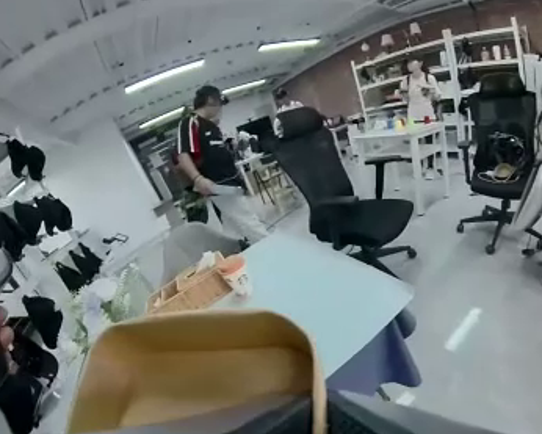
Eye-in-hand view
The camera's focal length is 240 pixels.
**Distance, point (x=321, y=154) to point (x=218, y=146), in cm? Roughly is fine. Don't use digits.**
ninety-three centimetres

**Compare the depth of point (x=202, y=66) and point (x=462, y=417); which is closer to the camera?**
point (x=462, y=417)

**Is point (x=321, y=154) or is point (x=383, y=318) the farther one from the camera?**
point (x=321, y=154)

**Point (x=232, y=260) — depth, in cm? Roughly is fine. Don't use digits.**
seventy-one centimetres

**Along the viewing direction, how far away is point (x=464, y=260), in cm? Roughly is fine. Don't use digits.**
one hundred twenty-six centimetres

**depth from camera for point (x=218, y=146)
Report lengths in cm. Roughly is fine. Don't use digits.**
two hundred four centimetres

